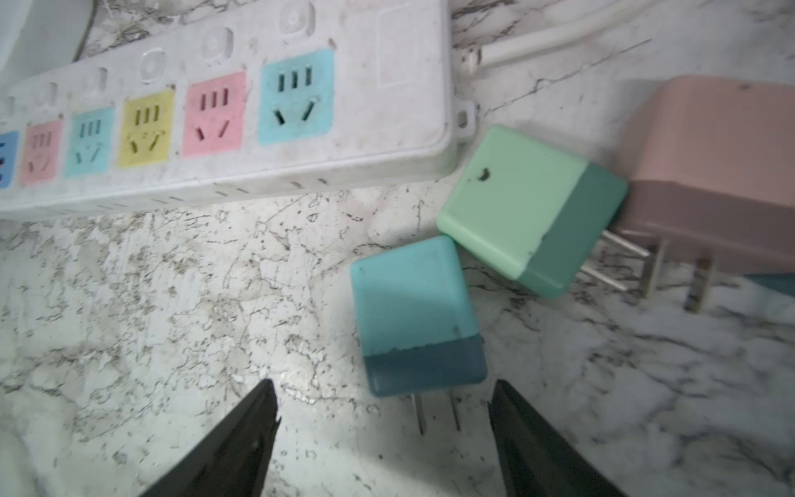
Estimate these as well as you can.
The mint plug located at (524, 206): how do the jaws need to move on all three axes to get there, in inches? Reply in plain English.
About 2 inches to the right, 2 inches up and 1 inch forward.

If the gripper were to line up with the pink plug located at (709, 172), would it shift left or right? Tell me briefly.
My answer: right.

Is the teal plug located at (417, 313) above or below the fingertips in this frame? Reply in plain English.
In the frame, the teal plug located at (417, 313) is above the fingertips.

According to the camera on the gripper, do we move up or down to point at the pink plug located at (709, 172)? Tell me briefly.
I'd say up.

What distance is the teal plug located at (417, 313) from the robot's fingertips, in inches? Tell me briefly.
1 inch in a straight line.

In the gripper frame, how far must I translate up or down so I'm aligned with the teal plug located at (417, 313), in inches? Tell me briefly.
It's 1 inch up.

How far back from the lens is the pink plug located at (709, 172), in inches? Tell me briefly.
Roughly 3 inches.

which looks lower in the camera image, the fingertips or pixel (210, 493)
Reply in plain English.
Pixel (210, 493) is lower in the camera image.

